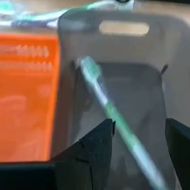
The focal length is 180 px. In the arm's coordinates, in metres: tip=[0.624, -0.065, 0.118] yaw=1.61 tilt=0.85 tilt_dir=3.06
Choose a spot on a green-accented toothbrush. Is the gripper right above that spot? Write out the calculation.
Green-accented toothbrush: pixel (113, 114)
Where the gripper would land: (119, 153)
Offset right in the image ≈ -0.009 m
Offset up in the image ≈ 0.042 m
Image right, in the arm's axes = (cos(yaw), sin(yaw)) = (cos(1.61), sin(1.61)) = (-0.039, 0.999)
Image up, in the arm's axes = (-sin(yaw), cos(yaw)) = (-0.999, -0.039)
Move = offset right · image right + offset up · image up = -0.009 · (-0.039, 0.999) + 0.042 · (-0.999, -0.039) = (-0.042, -0.011) m
Goal = tip + move = (0.624, -0.065) + (-0.042, -0.011) = (0.582, -0.076) m
Length of the move = √((-0.042)² + (-0.011)²) = 0.043 m
Lined up (within 0.02 m)? 0.043 ≥ 0.02, so no
